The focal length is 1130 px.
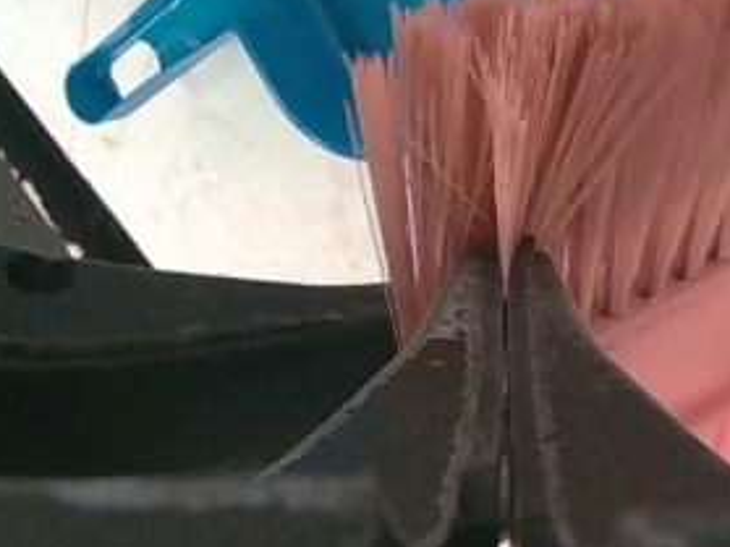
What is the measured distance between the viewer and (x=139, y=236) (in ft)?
1.271

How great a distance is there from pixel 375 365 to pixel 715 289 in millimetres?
51

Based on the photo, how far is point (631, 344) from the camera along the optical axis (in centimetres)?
16.0

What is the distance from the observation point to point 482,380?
0.322 ft

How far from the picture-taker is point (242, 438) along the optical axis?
0.167 m

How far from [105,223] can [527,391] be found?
0.325m

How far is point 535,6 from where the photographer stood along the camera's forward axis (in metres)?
0.122

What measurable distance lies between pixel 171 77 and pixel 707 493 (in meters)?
0.255

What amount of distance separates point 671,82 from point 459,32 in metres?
0.027

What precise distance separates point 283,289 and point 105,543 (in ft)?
0.434

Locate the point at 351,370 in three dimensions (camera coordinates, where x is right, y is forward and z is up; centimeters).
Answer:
(-0.1, 16.6, -1.3)

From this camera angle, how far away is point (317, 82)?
11.10 inches

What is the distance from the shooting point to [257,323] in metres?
0.162

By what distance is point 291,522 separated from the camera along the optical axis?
1.37 inches

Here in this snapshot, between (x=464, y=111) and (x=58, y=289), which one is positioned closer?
(x=464, y=111)

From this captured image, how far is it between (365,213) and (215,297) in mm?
152

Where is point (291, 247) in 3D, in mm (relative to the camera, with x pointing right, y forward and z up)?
(-21, 339, 8)

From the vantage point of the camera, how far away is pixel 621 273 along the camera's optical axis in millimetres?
148

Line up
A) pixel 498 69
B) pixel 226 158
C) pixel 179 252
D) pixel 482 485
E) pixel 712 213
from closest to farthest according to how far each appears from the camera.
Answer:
pixel 482 485 → pixel 498 69 → pixel 712 213 → pixel 226 158 → pixel 179 252

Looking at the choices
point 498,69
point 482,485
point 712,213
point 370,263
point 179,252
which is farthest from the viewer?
point 179,252

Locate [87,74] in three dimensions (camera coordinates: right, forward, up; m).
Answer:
(-0.077, 0.327, 0.057)

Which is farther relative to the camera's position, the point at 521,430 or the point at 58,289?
the point at 58,289
